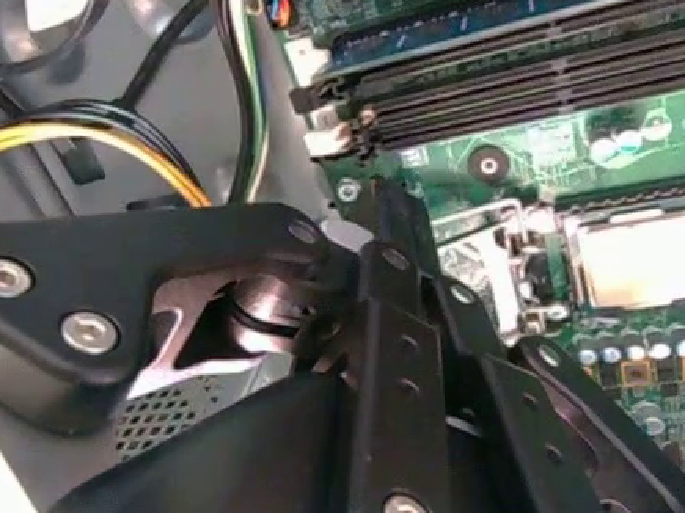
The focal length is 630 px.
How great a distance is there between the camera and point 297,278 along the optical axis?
0.114 meters

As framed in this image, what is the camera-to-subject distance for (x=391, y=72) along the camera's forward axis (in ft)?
0.552

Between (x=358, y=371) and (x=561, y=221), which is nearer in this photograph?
(x=358, y=371)

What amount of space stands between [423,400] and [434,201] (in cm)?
11.6

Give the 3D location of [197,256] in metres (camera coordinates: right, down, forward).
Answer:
(-0.022, 0.000, 0.096)

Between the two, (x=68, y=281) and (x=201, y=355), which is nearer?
(x=68, y=281)

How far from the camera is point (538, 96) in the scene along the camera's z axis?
6.42 inches

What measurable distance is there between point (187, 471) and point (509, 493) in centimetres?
4.2

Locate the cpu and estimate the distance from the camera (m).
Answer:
(641, 261), 0.182 m

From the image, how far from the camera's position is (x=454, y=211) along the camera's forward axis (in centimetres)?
19.4

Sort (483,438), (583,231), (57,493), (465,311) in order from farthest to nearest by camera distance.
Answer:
(583,231), (465,311), (483,438), (57,493)

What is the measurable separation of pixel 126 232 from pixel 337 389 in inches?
1.51

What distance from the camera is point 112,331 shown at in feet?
0.246

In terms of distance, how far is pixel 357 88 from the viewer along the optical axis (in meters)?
0.172

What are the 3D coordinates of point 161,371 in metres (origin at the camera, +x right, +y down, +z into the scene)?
(-0.029, 0.018, 0.098)

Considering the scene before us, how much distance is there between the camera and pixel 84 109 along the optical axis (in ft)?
0.494

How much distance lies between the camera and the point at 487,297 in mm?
201

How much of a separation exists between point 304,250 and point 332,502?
5.3cm
